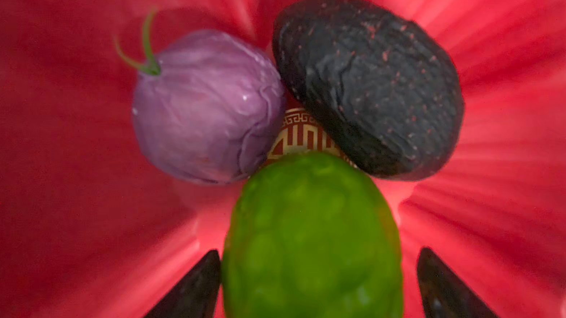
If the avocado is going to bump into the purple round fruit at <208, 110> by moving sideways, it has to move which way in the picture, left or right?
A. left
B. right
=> A
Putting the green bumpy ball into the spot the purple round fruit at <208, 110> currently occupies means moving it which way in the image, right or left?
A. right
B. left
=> B
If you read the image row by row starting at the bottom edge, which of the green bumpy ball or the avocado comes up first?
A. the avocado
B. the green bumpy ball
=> B
